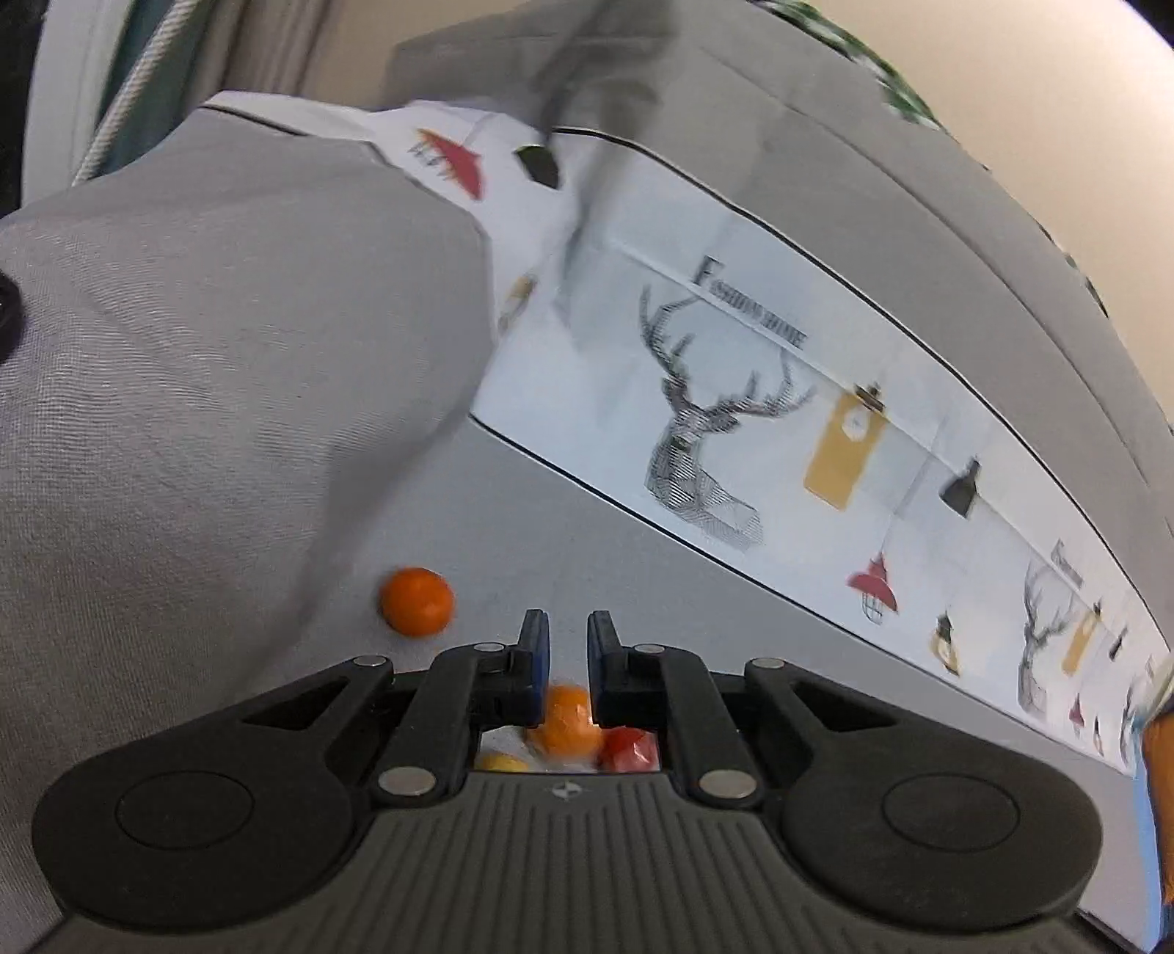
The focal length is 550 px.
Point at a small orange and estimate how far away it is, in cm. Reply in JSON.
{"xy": [415, 600], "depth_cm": 27.1}
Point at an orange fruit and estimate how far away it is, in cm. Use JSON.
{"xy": [566, 726], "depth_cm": 25.5}
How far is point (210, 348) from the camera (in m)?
0.14
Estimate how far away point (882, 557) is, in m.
0.52
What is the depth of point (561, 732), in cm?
25.4
